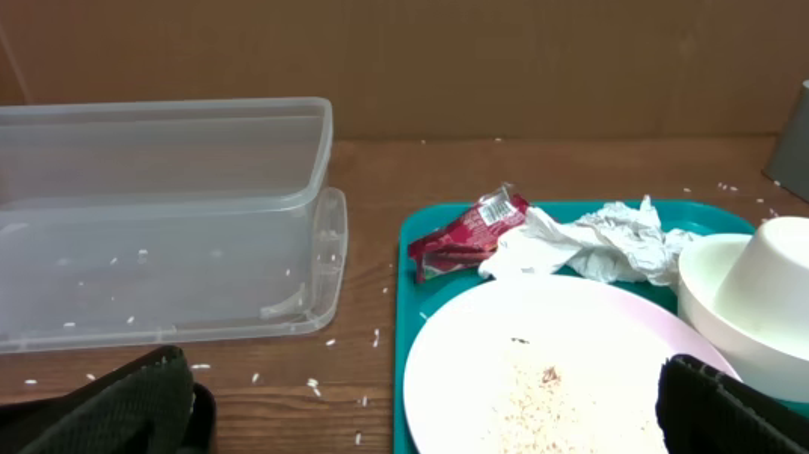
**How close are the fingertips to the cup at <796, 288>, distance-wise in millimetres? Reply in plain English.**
The cup at <796, 288> is located 259 mm from the end effector's fingertips.

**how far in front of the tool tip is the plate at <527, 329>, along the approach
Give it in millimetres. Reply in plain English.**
The axial distance from the jaws to the plate at <527, 329> is 181 mm.

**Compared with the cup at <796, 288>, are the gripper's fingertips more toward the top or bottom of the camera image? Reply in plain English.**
The gripper's fingertips are nearer the bottom of the camera image than the cup at <796, 288>.

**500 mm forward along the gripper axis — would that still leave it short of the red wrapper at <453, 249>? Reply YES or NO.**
NO

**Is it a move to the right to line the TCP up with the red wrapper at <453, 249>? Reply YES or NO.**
YES

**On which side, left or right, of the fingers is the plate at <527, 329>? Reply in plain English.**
The plate at <527, 329> lies to the gripper's right.

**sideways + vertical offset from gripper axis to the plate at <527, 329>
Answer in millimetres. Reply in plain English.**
In the gripper's own frame, pointing the fingers straight at the plate at <527, 329> calls for a shift of 66 mm to the right and 146 mm down.

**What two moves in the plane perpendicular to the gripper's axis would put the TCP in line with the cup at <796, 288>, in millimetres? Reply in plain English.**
The alignment correction needed for the cup at <796, 288> in the gripper's own frame is 199 mm to the right and 85 mm down.

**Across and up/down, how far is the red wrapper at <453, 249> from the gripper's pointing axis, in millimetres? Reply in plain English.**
To line the gripper up with the red wrapper at <453, 249> in its own frame, it should move 19 mm to the right and 121 mm down.

